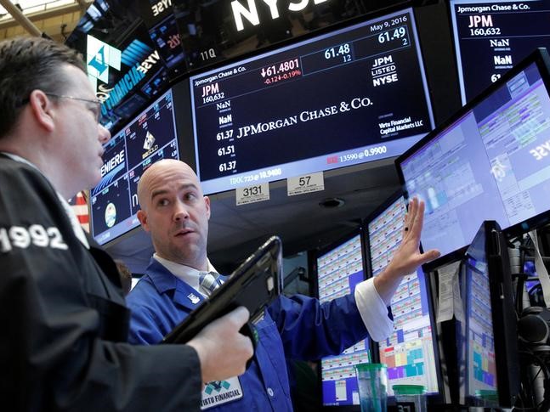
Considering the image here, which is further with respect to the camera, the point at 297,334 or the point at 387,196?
the point at 387,196

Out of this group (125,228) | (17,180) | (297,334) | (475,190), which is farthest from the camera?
(125,228)

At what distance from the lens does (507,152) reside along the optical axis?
1.56 m

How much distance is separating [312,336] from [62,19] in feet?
18.9

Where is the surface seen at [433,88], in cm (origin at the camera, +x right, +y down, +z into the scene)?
(69, -51, 248)

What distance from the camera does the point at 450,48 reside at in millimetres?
2515

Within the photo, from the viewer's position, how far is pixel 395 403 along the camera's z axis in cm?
214

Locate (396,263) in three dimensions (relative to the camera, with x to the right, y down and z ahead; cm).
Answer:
(37, 18, 174)

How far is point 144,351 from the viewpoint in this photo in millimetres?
911

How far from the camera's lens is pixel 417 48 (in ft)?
8.16

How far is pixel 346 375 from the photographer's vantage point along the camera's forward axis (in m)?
2.60

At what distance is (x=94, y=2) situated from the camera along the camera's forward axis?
387 cm

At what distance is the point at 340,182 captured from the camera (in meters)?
2.57

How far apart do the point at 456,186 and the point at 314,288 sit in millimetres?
1411

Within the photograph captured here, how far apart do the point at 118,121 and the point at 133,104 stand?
0.68 ft

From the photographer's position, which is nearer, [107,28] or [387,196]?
[387,196]

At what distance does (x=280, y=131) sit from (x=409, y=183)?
84 centimetres

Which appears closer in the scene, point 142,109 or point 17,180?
point 17,180

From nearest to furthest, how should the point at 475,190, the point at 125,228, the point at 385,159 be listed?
the point at 475,190 → the point at 385,159 → the point at 125,228

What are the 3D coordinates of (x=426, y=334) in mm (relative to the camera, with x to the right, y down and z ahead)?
(543, 460, 2039)

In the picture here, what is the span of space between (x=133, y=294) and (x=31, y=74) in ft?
2.92

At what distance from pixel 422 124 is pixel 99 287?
1767 mm

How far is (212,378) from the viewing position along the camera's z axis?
3.30 feet
